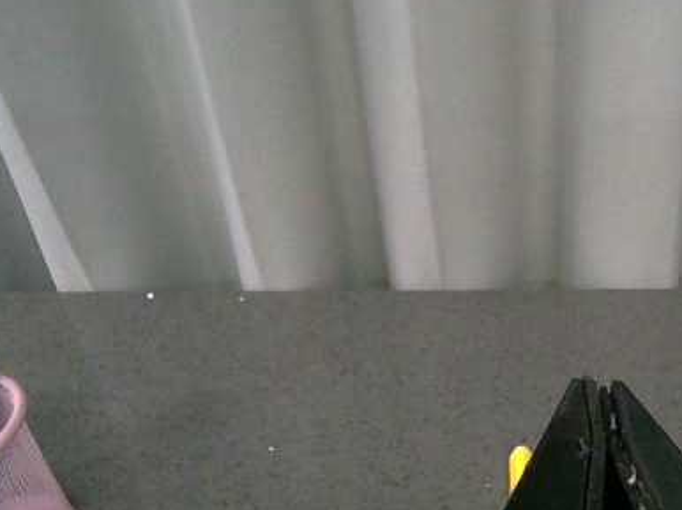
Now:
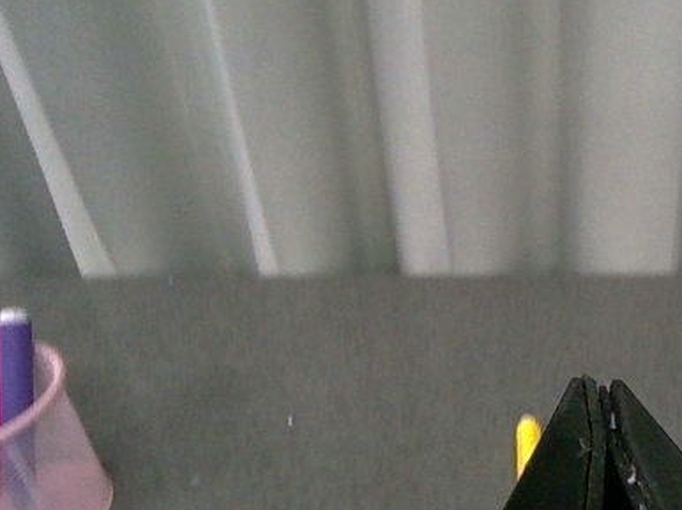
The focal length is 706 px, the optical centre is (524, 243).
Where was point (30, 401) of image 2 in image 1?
out of view
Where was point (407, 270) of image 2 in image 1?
[396, 285]
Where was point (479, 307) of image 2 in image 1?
[471, 325]
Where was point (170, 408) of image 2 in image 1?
[145, 435]
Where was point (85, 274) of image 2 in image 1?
[60, 287]
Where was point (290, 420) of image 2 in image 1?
[271, 448]
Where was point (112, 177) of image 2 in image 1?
[87, 188]
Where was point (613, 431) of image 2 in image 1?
on the gripper
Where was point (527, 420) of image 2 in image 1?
[521, 448]
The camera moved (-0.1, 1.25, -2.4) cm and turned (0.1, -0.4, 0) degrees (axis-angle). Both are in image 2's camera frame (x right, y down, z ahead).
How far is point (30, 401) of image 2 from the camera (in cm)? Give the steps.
In image 1: out of view, so can't triangulate
Estimated depth ≈ 37.0 cm
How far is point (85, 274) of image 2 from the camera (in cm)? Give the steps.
In image 1: (60, 287)
Lens distortion: small
Corrected for the turn = (60, 287) rotated by (-0.1, 0.4, 0) degrees = (67, 288)
Parallax in x = 67 - 85 = -18 px
Pixels from centre = 67 - 524 = -457 px
Depth = (focal length · move right - pixels from centre · move ahead) / parallax = (706 · (-0.1) - (-457) · (-2.4)) / (-18) = (-70.6 - 1096.8) / (-18) = -1167.4 / (-18) = 64.9 cm
